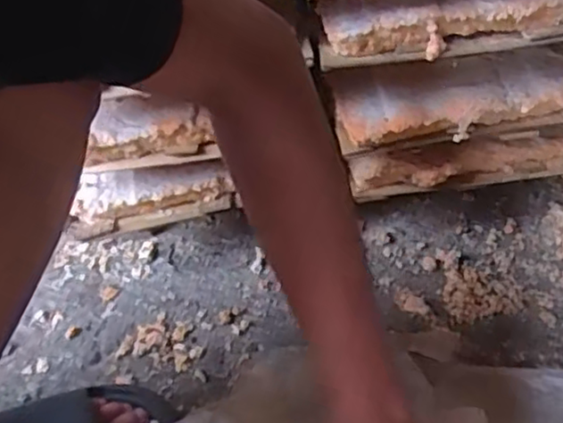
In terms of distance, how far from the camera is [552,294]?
590mm

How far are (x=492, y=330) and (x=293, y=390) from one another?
18.4cm

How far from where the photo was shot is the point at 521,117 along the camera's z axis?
52.0 centimetres

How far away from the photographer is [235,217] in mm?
707

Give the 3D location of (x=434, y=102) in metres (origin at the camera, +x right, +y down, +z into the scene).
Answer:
(0.126, -0.090, 0.514)

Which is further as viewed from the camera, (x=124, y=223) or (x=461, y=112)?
(x=124, y=223)

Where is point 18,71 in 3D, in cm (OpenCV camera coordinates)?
(-9.3, -5.2, 24.9)

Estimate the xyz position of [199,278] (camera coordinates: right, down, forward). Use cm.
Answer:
(-7.6, 6.3, 66.8)

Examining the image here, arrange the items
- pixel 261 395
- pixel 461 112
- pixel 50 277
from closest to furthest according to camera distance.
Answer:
pixel 461 112, pixel 261 395, pixel 50 277

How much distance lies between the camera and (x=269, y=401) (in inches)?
22.21

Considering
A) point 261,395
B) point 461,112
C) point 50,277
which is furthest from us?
point 50,277

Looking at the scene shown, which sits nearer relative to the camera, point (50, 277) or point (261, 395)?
point (261, 395)

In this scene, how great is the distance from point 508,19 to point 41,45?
0.325 m

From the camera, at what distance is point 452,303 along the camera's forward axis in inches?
23.66

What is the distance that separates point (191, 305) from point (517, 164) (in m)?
0.336

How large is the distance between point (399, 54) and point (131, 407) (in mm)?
349

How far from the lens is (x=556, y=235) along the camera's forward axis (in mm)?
634

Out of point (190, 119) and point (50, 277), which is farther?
point (50, 277)

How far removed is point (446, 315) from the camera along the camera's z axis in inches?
23.35

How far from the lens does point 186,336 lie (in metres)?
0.627

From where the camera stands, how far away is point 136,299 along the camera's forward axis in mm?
659

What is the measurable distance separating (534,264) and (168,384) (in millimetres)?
357

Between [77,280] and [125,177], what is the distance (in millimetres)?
142
